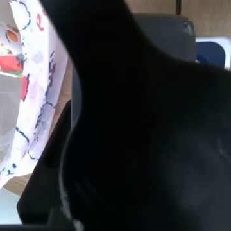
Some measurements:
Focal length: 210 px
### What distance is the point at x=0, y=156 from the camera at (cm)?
Roughly 30.2 centimetres from the viewpoint.

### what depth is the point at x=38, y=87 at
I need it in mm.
It's roughly 214 millimetres from the lens.

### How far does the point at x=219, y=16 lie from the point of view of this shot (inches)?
The camera is 8.6 inches from the point at x=219, y=16.

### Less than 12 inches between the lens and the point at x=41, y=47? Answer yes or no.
Yes.

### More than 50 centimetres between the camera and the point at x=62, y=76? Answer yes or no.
No.

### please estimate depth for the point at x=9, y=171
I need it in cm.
Around 22.4 centimetres.

